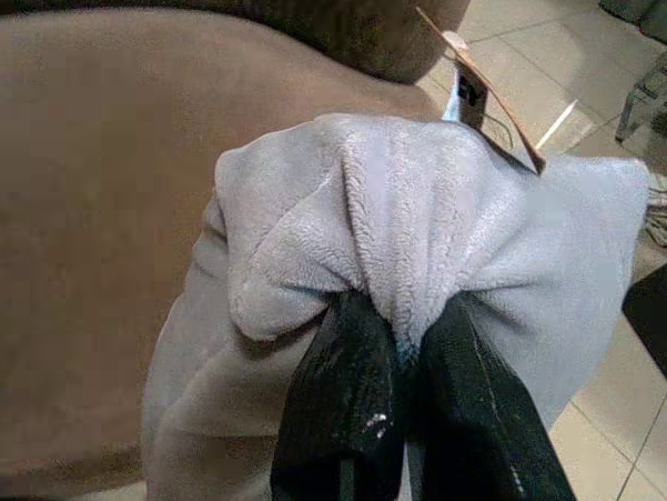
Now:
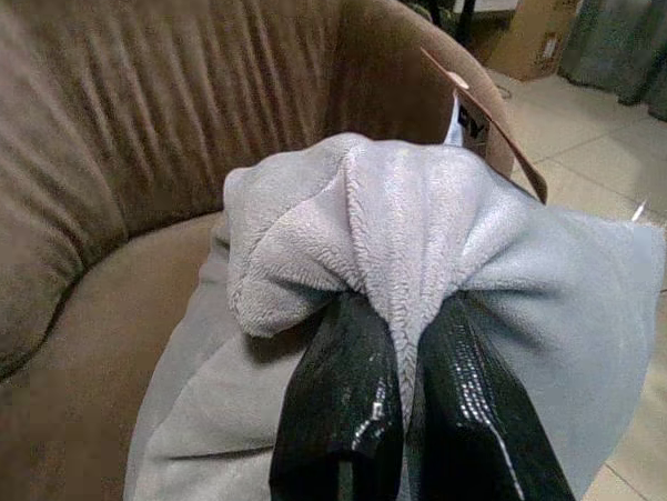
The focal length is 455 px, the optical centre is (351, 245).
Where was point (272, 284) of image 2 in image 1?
moved
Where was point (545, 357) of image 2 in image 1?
moved
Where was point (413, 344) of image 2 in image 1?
moved
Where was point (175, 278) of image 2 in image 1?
[17, 77]
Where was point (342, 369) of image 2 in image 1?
on the gripper
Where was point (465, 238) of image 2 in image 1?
moved
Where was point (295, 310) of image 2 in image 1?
moved
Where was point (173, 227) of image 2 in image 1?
[18, 13]
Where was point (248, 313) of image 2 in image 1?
moved
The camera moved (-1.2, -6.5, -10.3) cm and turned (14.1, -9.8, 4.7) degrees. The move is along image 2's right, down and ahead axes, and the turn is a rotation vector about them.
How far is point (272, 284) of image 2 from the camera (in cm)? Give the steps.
Match in image 1: it moved, so can't triangulate
Estimated depth: about 9.2 cm
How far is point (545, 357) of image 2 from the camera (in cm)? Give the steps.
Match in image 1: it moved, so can't triangulate
Estimated depth: about 11.0 cm
